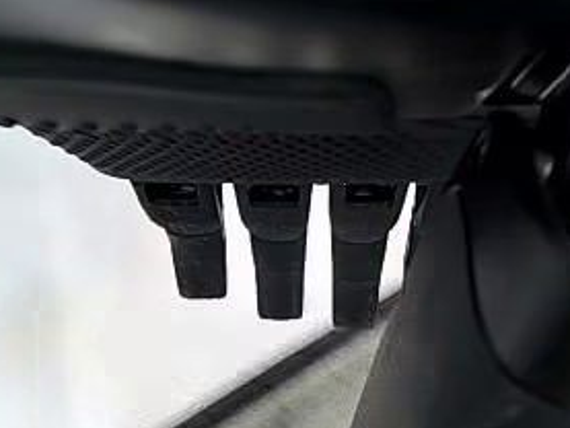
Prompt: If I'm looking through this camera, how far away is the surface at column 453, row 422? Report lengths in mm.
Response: Approximately 68 mm

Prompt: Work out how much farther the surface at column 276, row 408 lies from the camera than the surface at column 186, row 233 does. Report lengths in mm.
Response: Approximately 462 mm

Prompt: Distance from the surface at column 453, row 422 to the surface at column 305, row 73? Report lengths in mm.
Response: Approximately 42 mm

